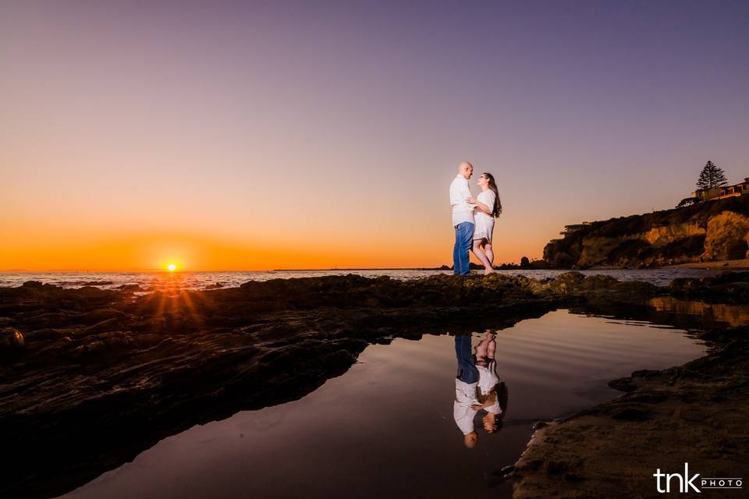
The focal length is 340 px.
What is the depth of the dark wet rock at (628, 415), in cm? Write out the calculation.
Opposite edges: (612, 414), (650, 415)
Physical size ≈ 22.3 cm
Size in pixels = √((650 − 612)² + (415 − 414)²) = 38 px
Distance = focal length × physical size ÷ size in pixels = 340 × 22.3 ÷ 38 = 199.5 cm
